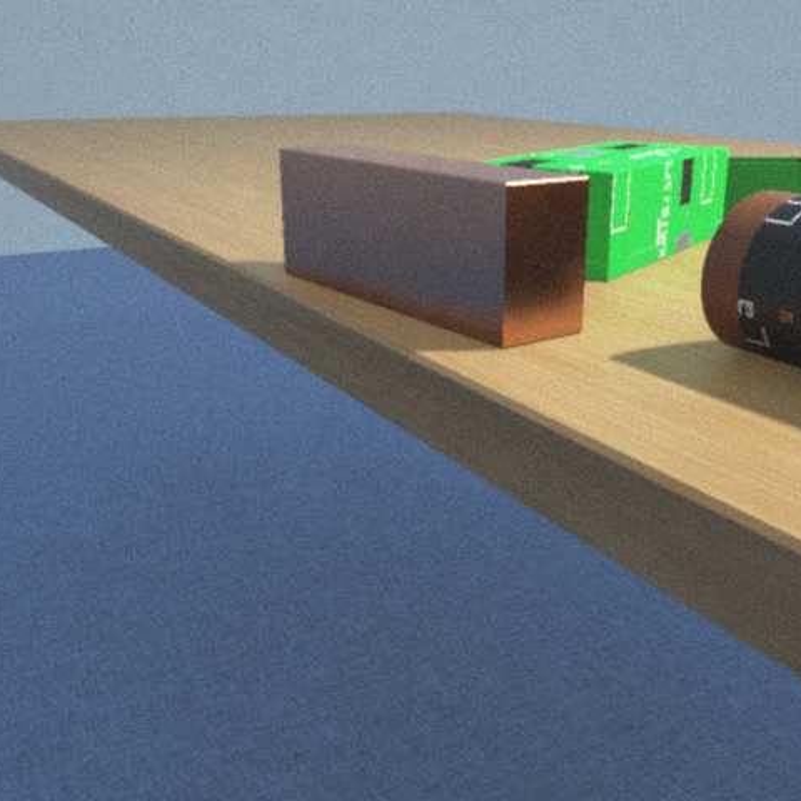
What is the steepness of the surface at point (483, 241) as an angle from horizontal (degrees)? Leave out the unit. 90
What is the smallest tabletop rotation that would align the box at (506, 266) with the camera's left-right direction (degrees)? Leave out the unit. 56
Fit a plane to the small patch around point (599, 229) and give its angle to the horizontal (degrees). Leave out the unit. 90
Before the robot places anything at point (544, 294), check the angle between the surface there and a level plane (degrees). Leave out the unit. 90
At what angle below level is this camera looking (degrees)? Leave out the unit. 19
